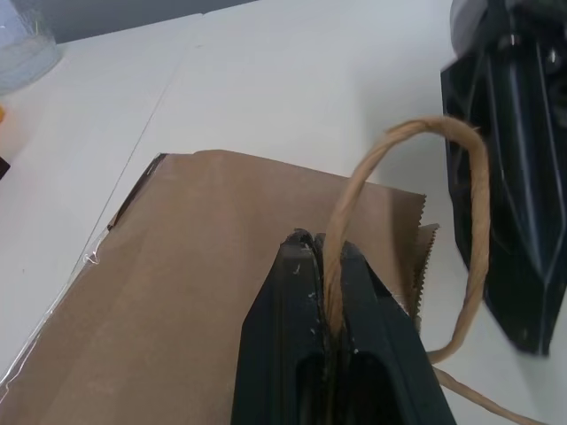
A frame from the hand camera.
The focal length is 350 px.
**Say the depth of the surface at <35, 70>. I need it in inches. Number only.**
20.8

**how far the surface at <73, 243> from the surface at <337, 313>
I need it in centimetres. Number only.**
29.2

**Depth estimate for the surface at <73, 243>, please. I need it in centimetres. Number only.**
29.0

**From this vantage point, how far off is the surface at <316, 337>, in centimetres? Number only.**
5.9

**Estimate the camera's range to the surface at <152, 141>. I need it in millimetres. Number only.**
358

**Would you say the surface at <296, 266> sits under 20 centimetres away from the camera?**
Yes

